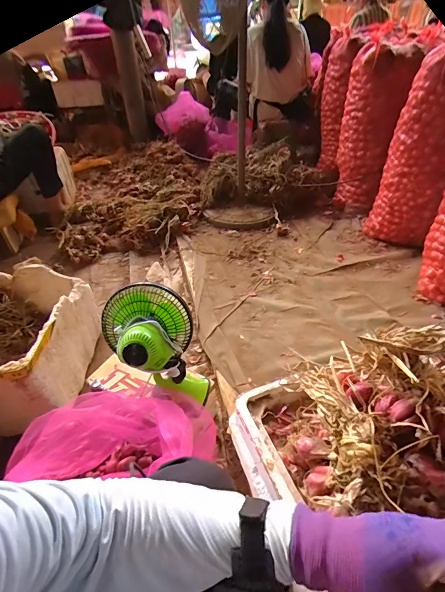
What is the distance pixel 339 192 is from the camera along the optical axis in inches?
67.83

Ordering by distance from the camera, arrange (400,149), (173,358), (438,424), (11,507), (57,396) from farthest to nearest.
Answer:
(400,149), (57,396), (173,358), (438,424), (11,507)

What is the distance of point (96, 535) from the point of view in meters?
0.286

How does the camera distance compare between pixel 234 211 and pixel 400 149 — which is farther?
pixel 234 211

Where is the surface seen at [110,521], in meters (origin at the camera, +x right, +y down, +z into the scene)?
(-0.100, 0.200, 0.294)

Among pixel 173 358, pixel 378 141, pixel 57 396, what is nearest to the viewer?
pixel 173 358

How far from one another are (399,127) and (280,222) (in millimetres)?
599

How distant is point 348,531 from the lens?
10.83 inches

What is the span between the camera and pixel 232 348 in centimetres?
106.7

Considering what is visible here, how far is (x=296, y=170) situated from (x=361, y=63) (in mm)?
501

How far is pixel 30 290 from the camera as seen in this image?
3.465ft

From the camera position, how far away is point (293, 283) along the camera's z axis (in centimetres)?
131.8

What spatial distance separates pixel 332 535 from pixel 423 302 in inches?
44.92

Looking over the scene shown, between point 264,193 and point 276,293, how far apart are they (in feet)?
2.203

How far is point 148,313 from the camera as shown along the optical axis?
2.480ft

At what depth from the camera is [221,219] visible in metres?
1.621

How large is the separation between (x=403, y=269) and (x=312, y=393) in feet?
3.616

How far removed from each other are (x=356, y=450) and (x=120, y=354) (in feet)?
1.601

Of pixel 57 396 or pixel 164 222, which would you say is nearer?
pixel 57 396

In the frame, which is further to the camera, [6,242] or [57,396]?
[6,242]

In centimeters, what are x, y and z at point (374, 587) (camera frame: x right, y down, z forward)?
(11.5, 22.2, 25.2)

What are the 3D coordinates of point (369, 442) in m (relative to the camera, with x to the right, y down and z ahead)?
(0.166, 0.166, 0.376)

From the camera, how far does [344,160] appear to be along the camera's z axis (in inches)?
64.41
